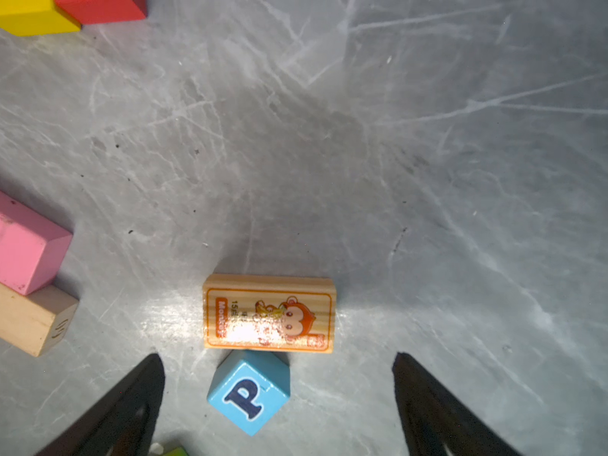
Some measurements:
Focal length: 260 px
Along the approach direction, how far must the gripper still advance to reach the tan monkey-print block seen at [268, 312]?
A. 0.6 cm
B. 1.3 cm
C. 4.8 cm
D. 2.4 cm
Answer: D. 2.4 cm
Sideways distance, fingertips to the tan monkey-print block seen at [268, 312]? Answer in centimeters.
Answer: 0.3 cm left
